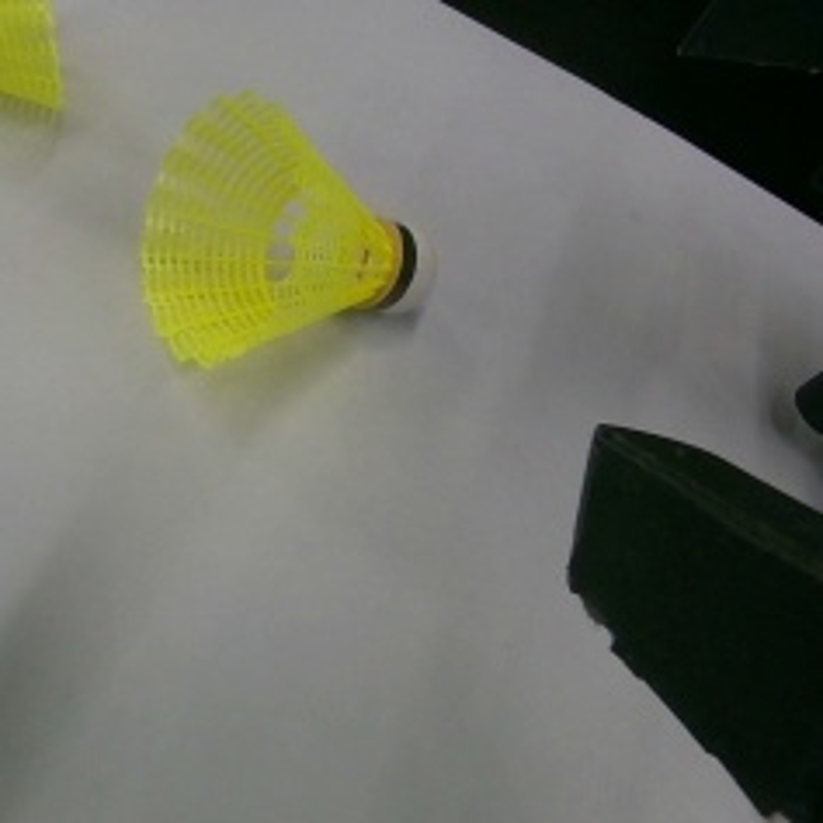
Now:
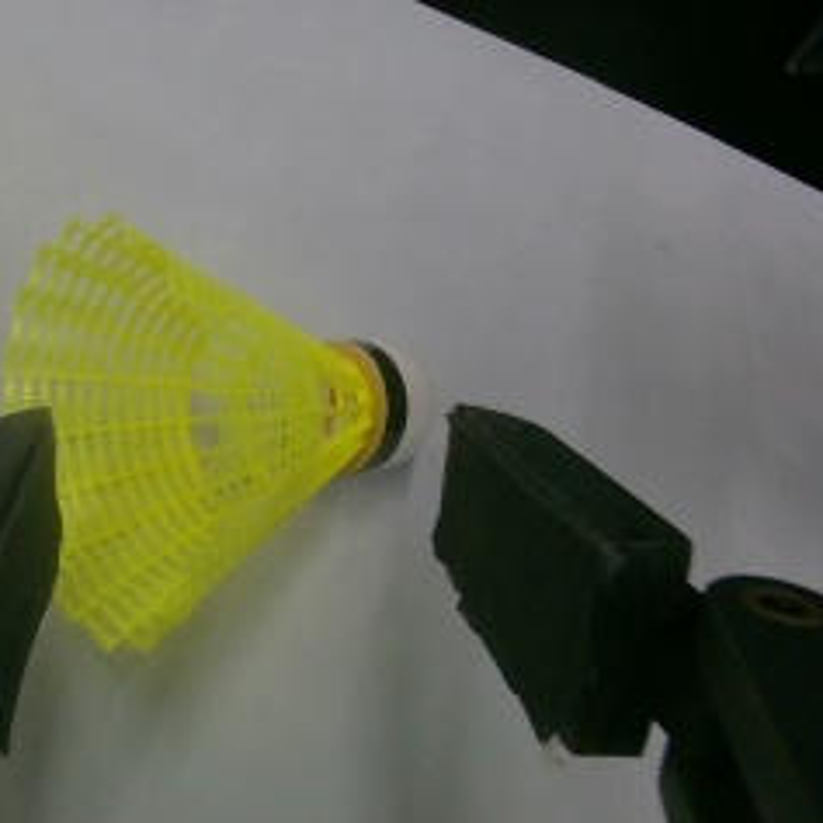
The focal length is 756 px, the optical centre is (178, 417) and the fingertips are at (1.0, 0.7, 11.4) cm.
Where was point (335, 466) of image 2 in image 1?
[354, 299]
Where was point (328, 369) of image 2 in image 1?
[368, 236]
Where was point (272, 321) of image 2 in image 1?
[334, 187]
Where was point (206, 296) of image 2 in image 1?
[295, 166]
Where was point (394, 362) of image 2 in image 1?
[414, 240]
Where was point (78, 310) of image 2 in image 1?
[203, 169]
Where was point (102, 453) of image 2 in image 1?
[205, 274]
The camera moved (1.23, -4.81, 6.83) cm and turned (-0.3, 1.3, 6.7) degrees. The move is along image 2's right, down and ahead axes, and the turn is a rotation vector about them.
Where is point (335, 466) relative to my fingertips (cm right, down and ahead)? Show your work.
In image 1: (354, 299)
Lens distortion: small
With the camera's turn undone = (354, 299) rotated by (0.3, -1.3, -6.7) degrees = (321, 277)
Parallax in y = 277 − 466 = -189 px
Pixels from centre = 277 − 417 = -140 px
Depth = (focal length × move down − pixels from centre × move ahead) / parallax = (756 × (-4.81) − (-140) × 6.83) / (-189) = (-3636.36 − (-956.2)) / (-189) = -2680.16 / (-189) = 14.2 cm
Right of the camera = (x − centre x) × depth / focal length = (335 − 178) × 14.2 / 756 = 2.9 cm
Down from the camera = (y − centre y) × depth / focal length = (466 − 417) × 14.2 / 756 = 0.9 cm
From the fingertips = (right, down, depth) − fingertips = (2.9, 0.9, 14.2) − (1.0, 0.7, 11.4) = (1.9, 0.2, 2.8) cm
Between the fingers? no
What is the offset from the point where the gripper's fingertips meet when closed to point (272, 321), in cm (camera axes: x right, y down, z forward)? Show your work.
In image 1: (334, 187)
Lens distortion: small
With the camera's turn undone = (334, 187) rotated by (0.3, -1.3, -6.7) degrees = (288, 168)
Parallax in y = 168 − 321 = -153 px
Pixels from centre = 168 − 417 = -249 px
Depth = (focal length × move down − pixels from centre × move ahead) / parallax = (756 × (-4.81) − (-249) × 6.83) / (-153) = (-3636.36 − (-1700.67)) / (-153) = -1935.69 / (-153) = 12.7 cm
Right of the camera = (x − centre x) × depth / focal length = (272 − 178) × 12.7 / 756 = 1.6 cm
Down from the camera = (y − centre y) × depth / focal length = (321 − 417) × 12.7 / 756 = -1.6 cm
From the fingertips = (right, down, depth) − fingertips = (1.6, -1.6, 12.7) − (1.0, 0.7, 11.4) = (0.6, -2.3, 1.3) cm
Between the fingers? no
